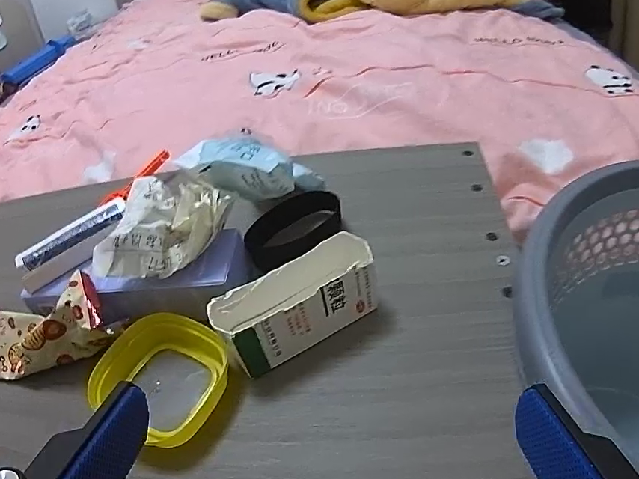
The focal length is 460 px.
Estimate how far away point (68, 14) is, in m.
2.117
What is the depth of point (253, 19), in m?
1.043
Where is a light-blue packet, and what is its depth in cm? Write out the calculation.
Location: (245, 165)
Edge pixels: (238, 196), (263, 144)
Apparent span = sqrt((263 - 238)^2 + (196 - 144)^2) = 58 px
Physical span: about 3.4 cm
Depth = focal length * physical span / apparent span = 460 * 3.4 / 58 = 27.0 cm
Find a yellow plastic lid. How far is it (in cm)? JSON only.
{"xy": [159, 378], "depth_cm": 23.0}
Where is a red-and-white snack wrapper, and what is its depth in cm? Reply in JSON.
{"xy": [41, 336], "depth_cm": 21.9}
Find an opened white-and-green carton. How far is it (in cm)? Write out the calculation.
Location: (294, 307)
Edge pixels: (227, 343), (372, 264)
Apparent span = sqrt((372 - 227)^2 + (343 - 264)^2) = 165 px
Physical span: about 7.8 cm
Depth = focal length * physical span / apparent span = 460 * 7.8 / 165 = 21.7 cm
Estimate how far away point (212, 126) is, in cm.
57.6
